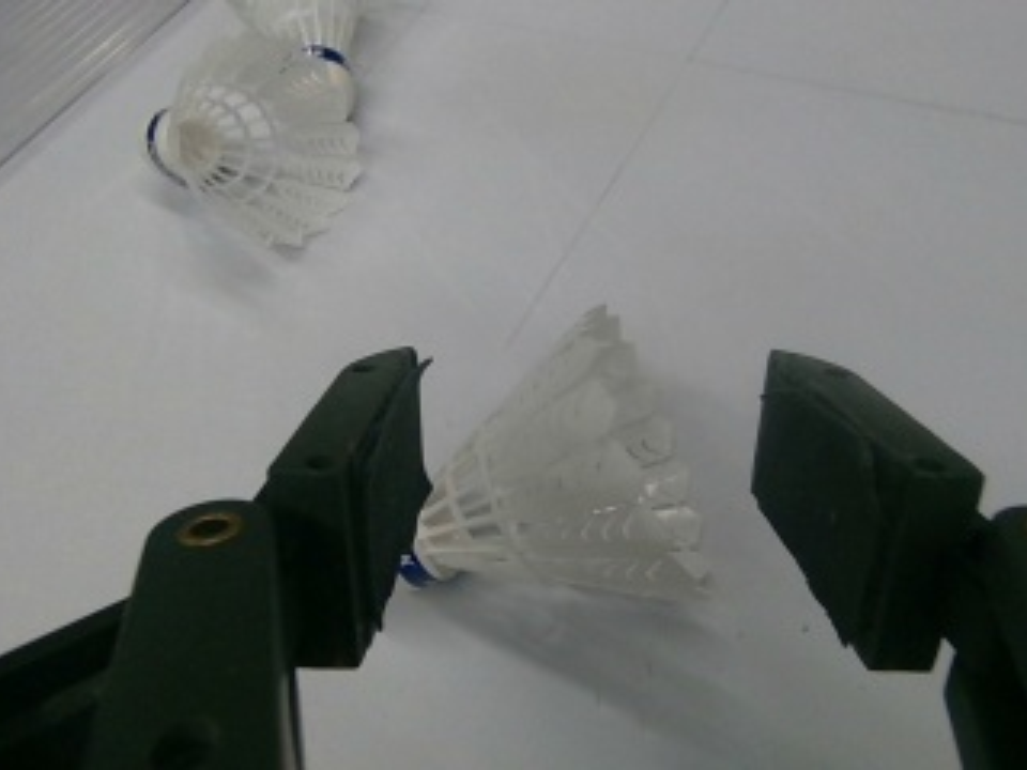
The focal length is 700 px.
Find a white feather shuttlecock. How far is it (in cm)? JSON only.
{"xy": [255, 136], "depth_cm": 24.9}
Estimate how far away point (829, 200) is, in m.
0.211
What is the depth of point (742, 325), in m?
0.194
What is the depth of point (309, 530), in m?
0.072
